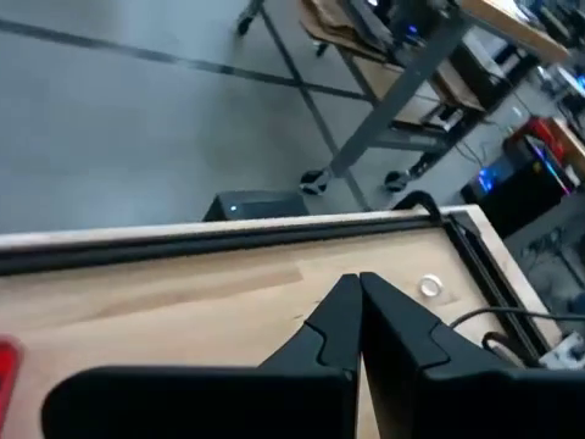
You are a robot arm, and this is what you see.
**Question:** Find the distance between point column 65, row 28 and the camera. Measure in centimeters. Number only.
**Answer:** 175.0

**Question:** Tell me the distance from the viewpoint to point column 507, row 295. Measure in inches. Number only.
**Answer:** 27.9

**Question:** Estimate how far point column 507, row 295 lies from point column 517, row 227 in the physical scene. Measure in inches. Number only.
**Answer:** 69.2

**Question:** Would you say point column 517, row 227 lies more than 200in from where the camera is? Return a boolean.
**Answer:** false

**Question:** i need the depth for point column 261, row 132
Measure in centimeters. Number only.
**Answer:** 196.7

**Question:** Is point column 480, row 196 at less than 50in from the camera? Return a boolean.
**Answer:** false

